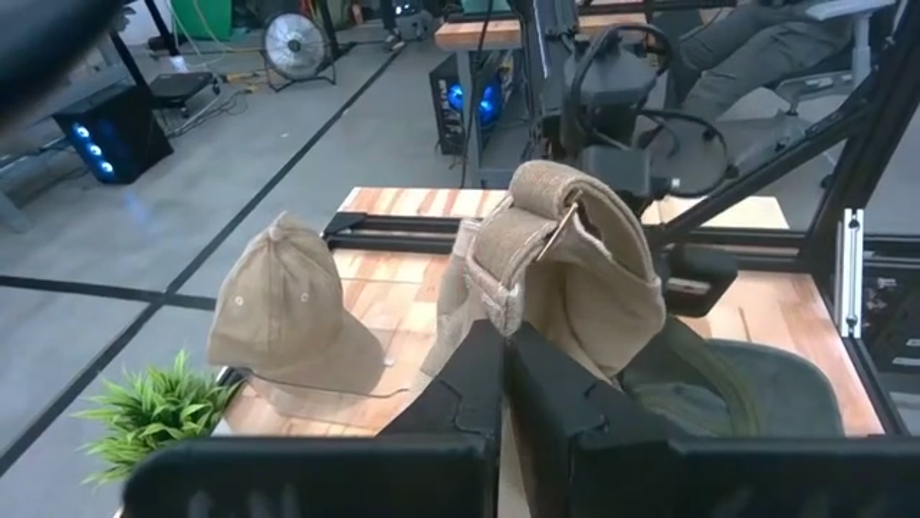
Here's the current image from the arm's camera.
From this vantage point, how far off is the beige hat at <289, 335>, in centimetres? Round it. Maybe 49cm.
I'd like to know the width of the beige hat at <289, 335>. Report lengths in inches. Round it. Roughly 6in.
